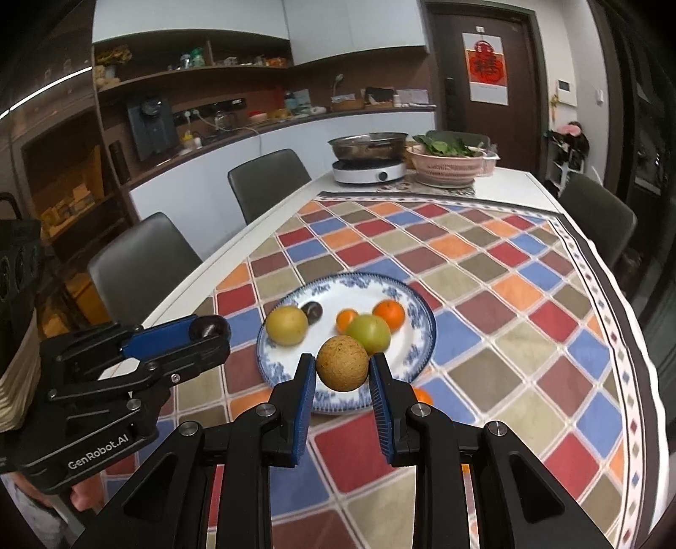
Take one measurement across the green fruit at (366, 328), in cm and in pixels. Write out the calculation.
Real span ≈ 4.5 cm
Endpoints: (354, 318), (387, 346)
Apparent span = √((387 - 354)² + (346 - 318)²) = 43 px
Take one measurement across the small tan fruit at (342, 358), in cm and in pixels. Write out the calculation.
Real span ≈ 2.6 cm
Endpoints: (342, 335), (342, 391)
Apparent span = 391 - 335 = 56 px
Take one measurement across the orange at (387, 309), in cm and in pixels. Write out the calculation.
Real span ≈ 3.6 cm
Endpoints: (379, 302), (402, 324)
Apparent span = √((402 - 379)² + (324 - 302)²) = 32 px
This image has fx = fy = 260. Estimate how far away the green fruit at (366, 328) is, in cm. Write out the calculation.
Depth = focal length · real span / apparent span = 260 · 4.5 / 43 = 27.2 cm
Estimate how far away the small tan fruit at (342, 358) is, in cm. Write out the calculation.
Depth = focal length · real span / apparent span = 260 · 2.6 / 56 = 12.1 cm
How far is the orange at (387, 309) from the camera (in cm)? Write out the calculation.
Depth = focal length · real span / apparent span = 260 · 3.6 / 32 = 29.2 cm
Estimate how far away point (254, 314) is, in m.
0.371
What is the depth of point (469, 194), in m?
0.633
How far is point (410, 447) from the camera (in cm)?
6.5
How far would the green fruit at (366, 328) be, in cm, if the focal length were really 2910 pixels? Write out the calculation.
Depth = focal length · real span / apparent span = 2910 · 4.5 / 43 = 304.5 cm
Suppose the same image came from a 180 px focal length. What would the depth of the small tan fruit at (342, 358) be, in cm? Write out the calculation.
Depth = focal length · real span / apparent span = 180 · 2.6 / 56 = 8.4 cm
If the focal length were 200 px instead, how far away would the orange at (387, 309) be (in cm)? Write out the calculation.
Depth = focal length · real span / apparent span = 200 · 3.6 / 32 = 22.5 cm
